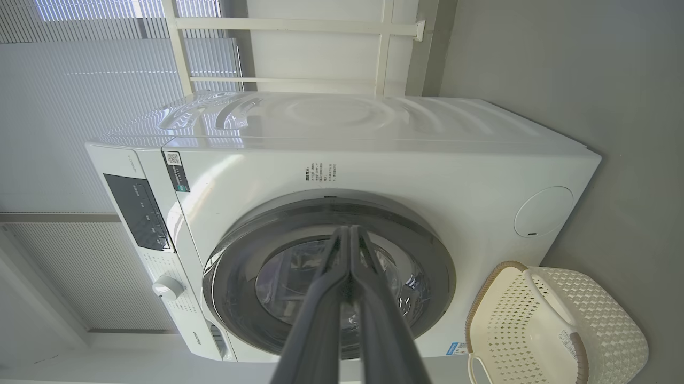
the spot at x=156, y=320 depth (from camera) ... 61.7 inches
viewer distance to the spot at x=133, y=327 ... 62.8 inches
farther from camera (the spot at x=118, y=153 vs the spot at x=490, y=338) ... the spot at x=490, y=338
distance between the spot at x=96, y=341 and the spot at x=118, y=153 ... 78.8 inches
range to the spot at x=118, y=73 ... 37.0 inches
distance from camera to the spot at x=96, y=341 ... 61.3 inches
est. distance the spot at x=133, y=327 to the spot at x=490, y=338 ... 80.2 inches
